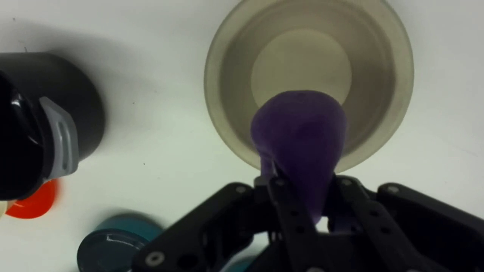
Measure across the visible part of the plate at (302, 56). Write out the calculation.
True span ≈ 16.0 cm
Opposite edges: (205, 86), (412, 86)
Span in pixels = 412 - 205 = 207 px
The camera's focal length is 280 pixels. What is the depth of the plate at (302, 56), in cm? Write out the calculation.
Distance = focal length × true span / span in pixels = 280 × 16.0 / 207 = 21.6 cm
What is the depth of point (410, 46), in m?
0.208
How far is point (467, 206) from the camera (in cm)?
27.4
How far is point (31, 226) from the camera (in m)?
0.344
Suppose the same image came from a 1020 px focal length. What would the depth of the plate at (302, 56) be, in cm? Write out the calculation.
Distance = focal length × true span / span in pixels = 1020 × 16.0 / 207 = 78.8 cm
